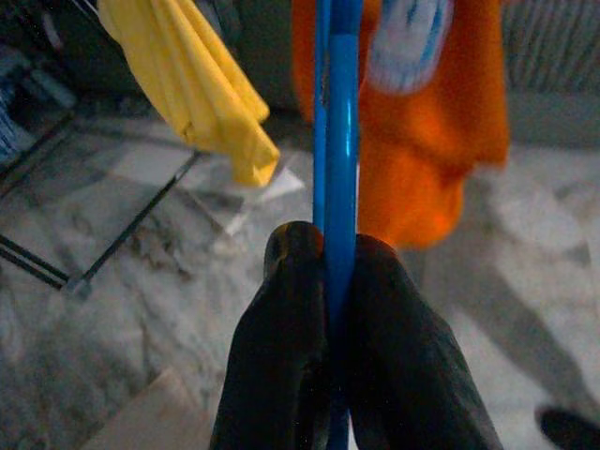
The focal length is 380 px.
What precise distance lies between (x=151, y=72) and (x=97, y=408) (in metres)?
0.692

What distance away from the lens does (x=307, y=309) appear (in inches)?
2.49

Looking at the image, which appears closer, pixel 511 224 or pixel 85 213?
pixel 511 224

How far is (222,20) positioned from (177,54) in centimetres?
41.7

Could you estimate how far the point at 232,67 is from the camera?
0.588 meters

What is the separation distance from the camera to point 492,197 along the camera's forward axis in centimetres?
85.2

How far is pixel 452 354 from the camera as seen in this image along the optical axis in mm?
60

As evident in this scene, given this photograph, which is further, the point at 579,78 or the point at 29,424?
the point at 29,424

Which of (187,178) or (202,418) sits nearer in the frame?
(202,418)

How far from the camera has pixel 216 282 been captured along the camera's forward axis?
883 millimetres

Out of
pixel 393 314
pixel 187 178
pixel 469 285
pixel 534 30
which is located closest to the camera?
pixel 393 314

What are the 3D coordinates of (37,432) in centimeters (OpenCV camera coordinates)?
(-56.8, 44.4, 80.3)

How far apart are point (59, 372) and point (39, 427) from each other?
0.112 meters

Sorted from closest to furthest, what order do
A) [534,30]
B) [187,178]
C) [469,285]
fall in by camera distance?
[534,30], [469,285], [187,178]

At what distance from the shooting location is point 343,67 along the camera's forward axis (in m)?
0.080

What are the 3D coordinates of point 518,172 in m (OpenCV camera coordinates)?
(0.505, -0.124, 0.874)

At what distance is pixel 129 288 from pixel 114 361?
0.581 ft

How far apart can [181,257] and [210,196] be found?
191 millimetres

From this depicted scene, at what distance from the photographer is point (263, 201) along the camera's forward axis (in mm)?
983

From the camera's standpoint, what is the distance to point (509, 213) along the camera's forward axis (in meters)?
0.824

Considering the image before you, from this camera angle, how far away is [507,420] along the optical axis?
0.609 metres

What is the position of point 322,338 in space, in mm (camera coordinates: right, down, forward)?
(3, 18, 61)

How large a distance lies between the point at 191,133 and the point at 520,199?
71.3 centimetres
